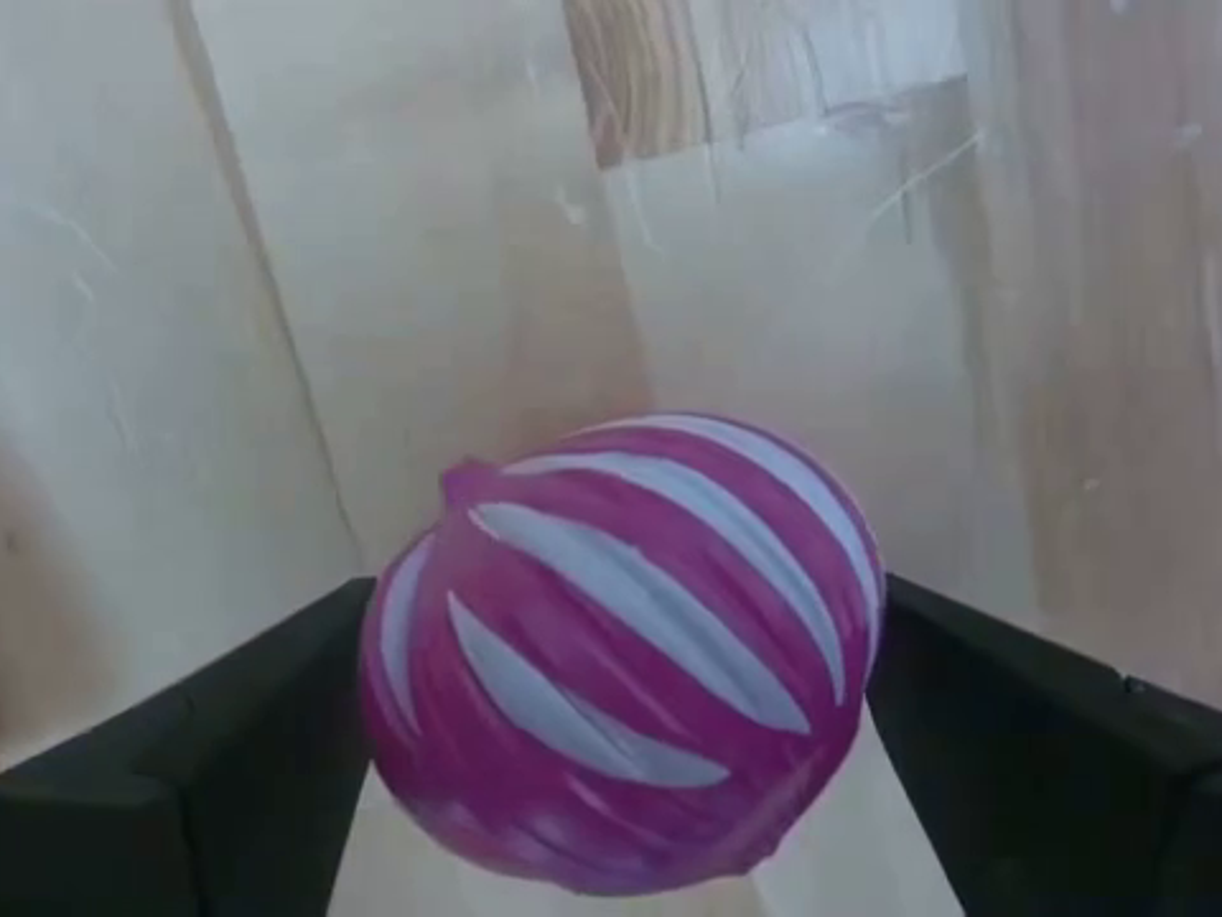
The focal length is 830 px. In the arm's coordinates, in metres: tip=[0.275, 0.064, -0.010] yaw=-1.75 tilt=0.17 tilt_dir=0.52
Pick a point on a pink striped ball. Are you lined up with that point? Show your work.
Pink striped ball: pixel (622, 625)
Going straight down, the gripper lands at: (624, 604)
Gap right in the picture ≈ 0.001 m
Gap up in the picture ≈ 0.012 m (measured in the arm's xy plane; from this camera angle, the point appears below the landing spot)
Picture right, in the arm's axes = (cos(yaw), sin(yaw)) = (cos(-1.75), sin(-1.75)) = (-0.178, -0.984)
Picture up, in the arm's axes = (-sin(yaw), cos(yaw)) = (0.984, -0.178)
Move = gap right × picture right + gap up × picture up = 0.001 × (-0.178, -0.984) + 0.012 × (0.984, -0.178) = (0.012, -0.003) m
Target = tip + move = (0.275, 0.064) + (0.012, -0.003) = (0.287, 0.061) m
Length of the move = √(0.012² + (-0.003)²) = 0.012 m
Lined up (within 0.02 m)? 0.012 < 0.02, so yes
